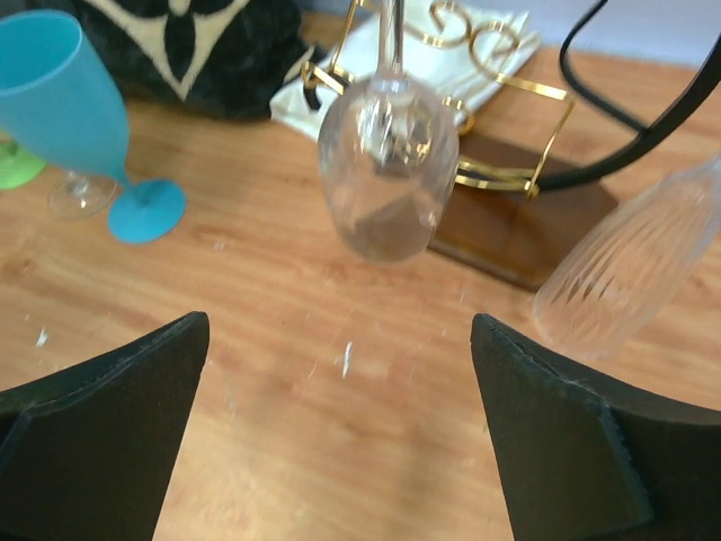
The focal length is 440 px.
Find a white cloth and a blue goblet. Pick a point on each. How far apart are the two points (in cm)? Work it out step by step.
White cloth: pixel (448, 70), depth ≈ 43.0 cm
Blue goblet: pixel (63, 113), depth ≈ 27.5 cm
Offset across the image ≈ 29.3 cm
Depth offset = 43.0 − 27.5 = 15.5 cm
Total distance = √(offset across the image² + depth offset²) = √(29.3² + 15.5²) = 33.1 cm
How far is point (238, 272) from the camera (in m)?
0.372
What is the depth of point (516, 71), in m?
0.468
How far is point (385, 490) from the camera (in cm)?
28.1
